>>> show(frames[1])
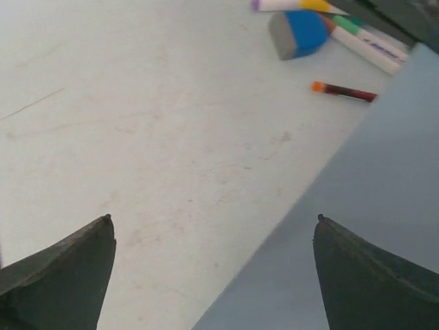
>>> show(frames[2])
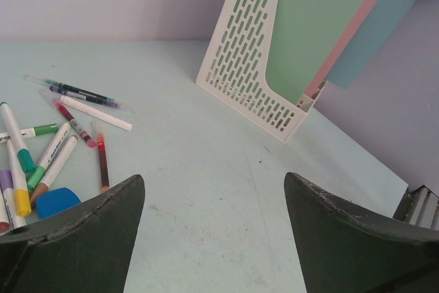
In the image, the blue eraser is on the left.
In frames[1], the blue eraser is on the right.
